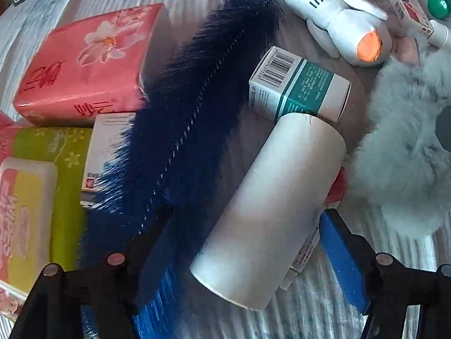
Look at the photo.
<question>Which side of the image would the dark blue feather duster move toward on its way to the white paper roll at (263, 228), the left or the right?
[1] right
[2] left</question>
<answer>1</answer>
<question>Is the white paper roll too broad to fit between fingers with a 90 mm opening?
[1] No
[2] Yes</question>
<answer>1</answer>
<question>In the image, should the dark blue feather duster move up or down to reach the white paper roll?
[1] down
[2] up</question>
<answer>1</answer>
